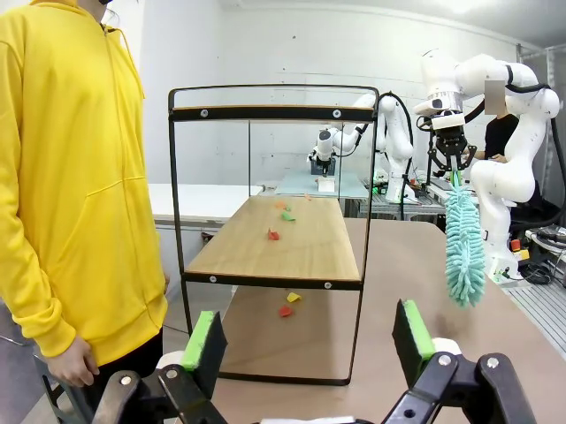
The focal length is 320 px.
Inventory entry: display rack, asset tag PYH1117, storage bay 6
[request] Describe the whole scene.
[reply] A rack with a dark frame stands on a brown tabletop, with small colourful scraps on its levels. A white robot arm on the right holds a fluffy teal duster, and a person in a yellow top stands on the left. More robot equipment and work surfaces are in the background of the white-walled room.
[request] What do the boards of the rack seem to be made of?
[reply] Light-coloured wood
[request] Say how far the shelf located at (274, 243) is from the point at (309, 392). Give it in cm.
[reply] 20.7 cm.
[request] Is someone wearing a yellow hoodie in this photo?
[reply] Yes, the person on the left is wearing a yellow hoodie.
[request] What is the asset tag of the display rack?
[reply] The display rack's asset tag is PYH1117.
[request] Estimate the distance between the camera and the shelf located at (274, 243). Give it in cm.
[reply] 43.8 cm.
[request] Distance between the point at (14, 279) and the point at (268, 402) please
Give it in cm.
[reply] 37.2 cm.
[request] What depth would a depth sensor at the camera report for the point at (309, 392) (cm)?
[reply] 37.0 cm.
